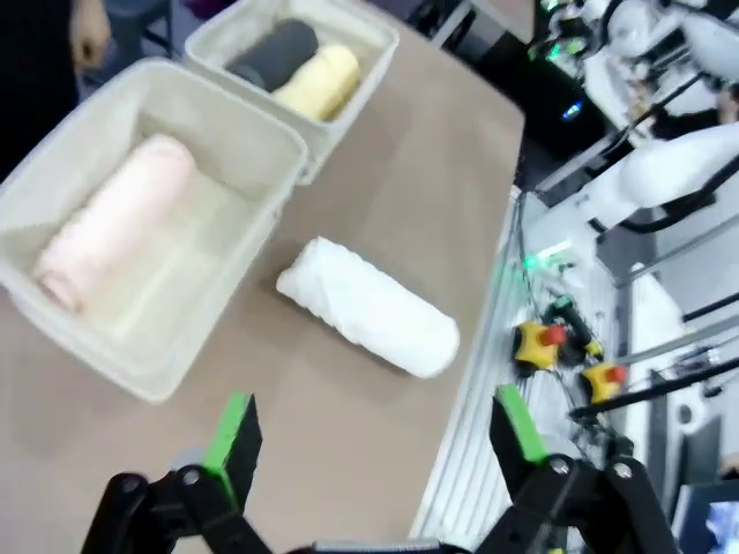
<question>What distance separates the point at (25, 412) from the camera?
Options: 52.5 cm | 29.8 cm</question>
<answer>29.8 cm</answer>
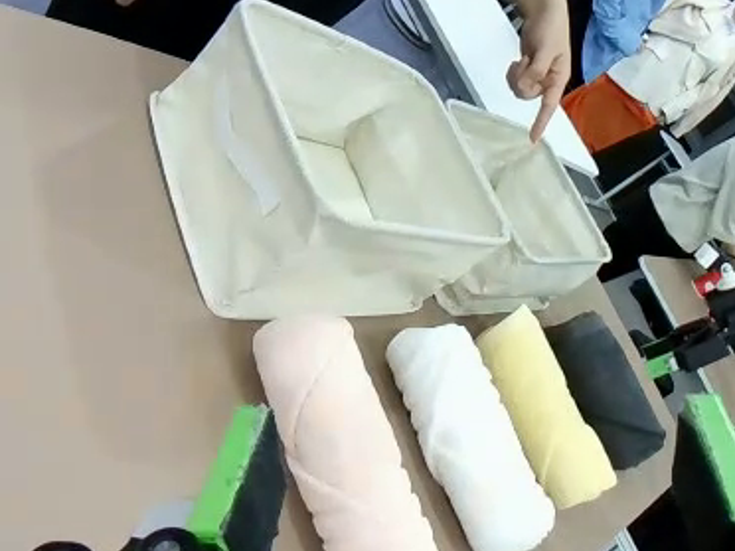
<question>What distance separates the point at (431, 419) from the camera?
Options: 37.0 cm | 59.8 cm | 22.9 cm | 96.7 cm</question>
<answer>59.8 cm</answer>
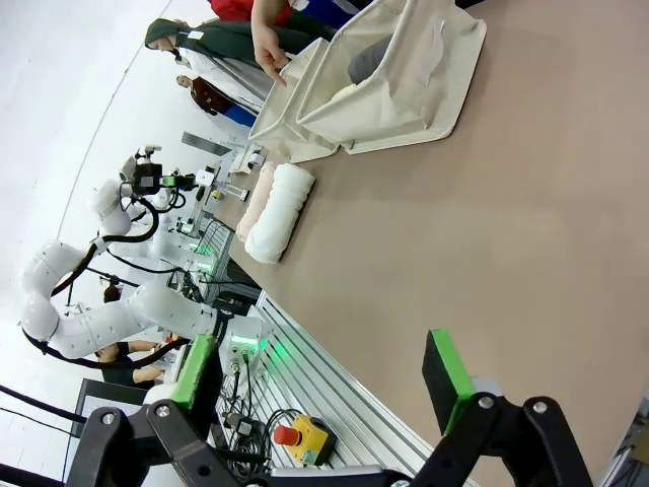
<question>What distance separates the point at (381, 376) from the camera?
Options: 39.1 cm | 20.8 cm</question>
<answer>39.1 cm</answer>
